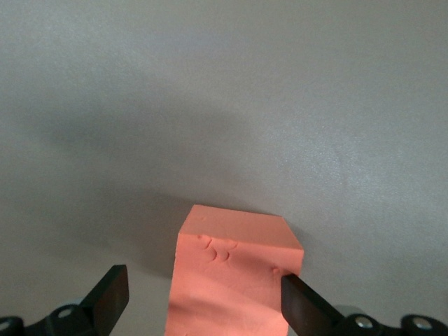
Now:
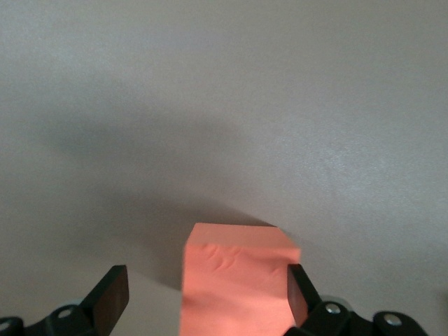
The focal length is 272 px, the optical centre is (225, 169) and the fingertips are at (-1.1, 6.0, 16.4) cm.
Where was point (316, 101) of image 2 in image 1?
[331, 81]
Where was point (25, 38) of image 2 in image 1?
out of view
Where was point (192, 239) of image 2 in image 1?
[187, 226]
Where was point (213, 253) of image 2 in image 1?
[208, 246]
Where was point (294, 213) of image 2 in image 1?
[300, 202]
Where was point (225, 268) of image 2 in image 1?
[219, 264]
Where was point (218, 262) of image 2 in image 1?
[211, 257]
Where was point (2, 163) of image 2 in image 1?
out of view
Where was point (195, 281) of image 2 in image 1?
[185, 280]
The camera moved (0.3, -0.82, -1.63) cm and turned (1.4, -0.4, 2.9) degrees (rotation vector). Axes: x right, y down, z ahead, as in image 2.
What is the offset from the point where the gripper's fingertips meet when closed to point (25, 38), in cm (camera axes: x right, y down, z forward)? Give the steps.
Match in image 1: out of view, so can't triangulate
Estimated depth ≈ 19.3 cm
Right of the camera ≈ -14.4 cm
Down from the camera ≈ -9.4 cm
From the fingertips = (right, down, depth) - fingertips = (-14.4, -9.4, 19.3) - (-1.1, 6.0, 16.4) = (-13.3, -15.4, 2.9) cm
Between the fingers? no
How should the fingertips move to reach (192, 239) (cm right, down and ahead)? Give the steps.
Match in image 1: (187, 226)
Lens distortion: small
With the camera's turn undone = (187, 226) rotated by (-1.4, 0.4, -2.9) degrees = (192, 235)
Disparity in y = 235 - 239 = -4 px, too small to triangulate
Estimated depth ≈ 15.7 cm
Right of the camera = (x - centre x) · depth / focal length = (192 - 225) · 15.7 / 272 = -1.9 cm
Down from the camera = (y - centre y) · depth / focal length = (239 - 169) · 15.7 / 272 = 4.0 cm
From the fingertips = (right, down, depth) - fingertips = (-1.9, 4.0, 15.7) - (-1.1, 6.0, 16.4) = (-0.8, -2.0, -0.7) cm
Between the fingers? no
